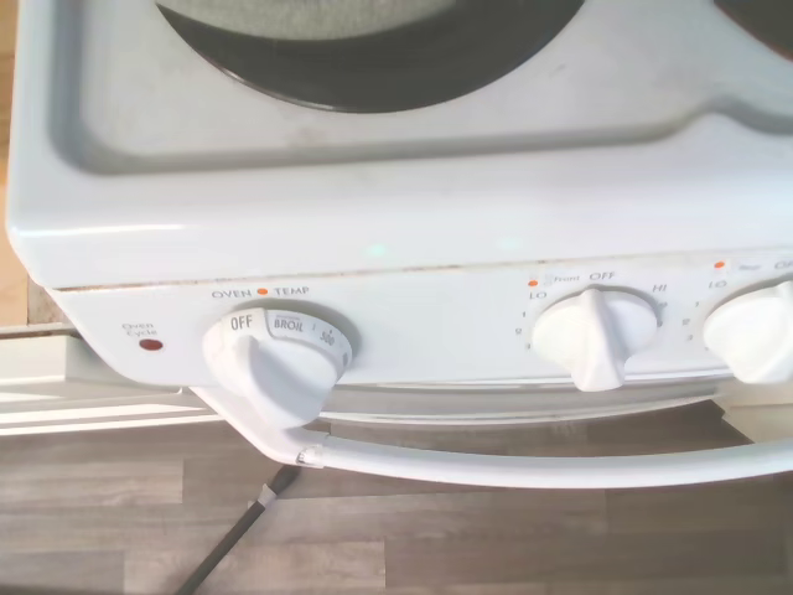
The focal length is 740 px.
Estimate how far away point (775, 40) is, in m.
0.27
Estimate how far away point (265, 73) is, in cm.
27.7
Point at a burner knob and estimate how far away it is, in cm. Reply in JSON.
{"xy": [595, 337], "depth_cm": 28.9}
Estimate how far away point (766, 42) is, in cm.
27.4
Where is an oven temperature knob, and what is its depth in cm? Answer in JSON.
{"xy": [275, 366], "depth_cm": 29.2}
